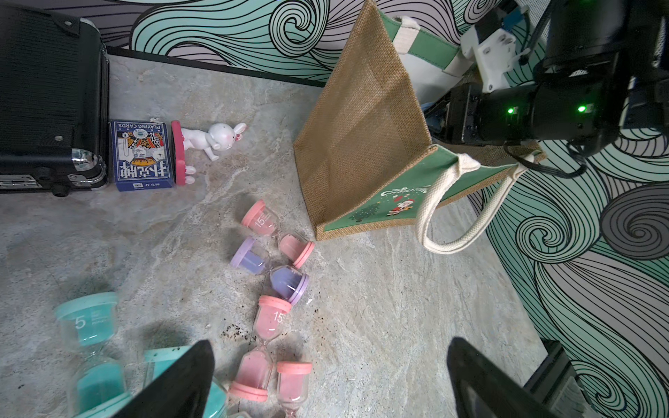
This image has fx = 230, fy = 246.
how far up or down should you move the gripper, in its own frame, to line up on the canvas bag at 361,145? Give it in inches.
1.2 up

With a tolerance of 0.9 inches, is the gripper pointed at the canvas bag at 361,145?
No

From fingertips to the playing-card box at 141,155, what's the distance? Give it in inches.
13.4

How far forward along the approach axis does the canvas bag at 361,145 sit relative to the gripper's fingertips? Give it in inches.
8.8

